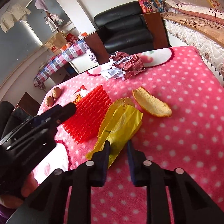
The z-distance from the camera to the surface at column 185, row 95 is 13.0 centimeters.
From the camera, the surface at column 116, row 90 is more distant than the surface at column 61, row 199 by 15.9 centimeters.
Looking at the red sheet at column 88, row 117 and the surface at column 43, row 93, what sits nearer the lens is the red sheet at column 88, row 117.
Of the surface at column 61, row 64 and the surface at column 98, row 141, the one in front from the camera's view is the surface at column 98, row 141.
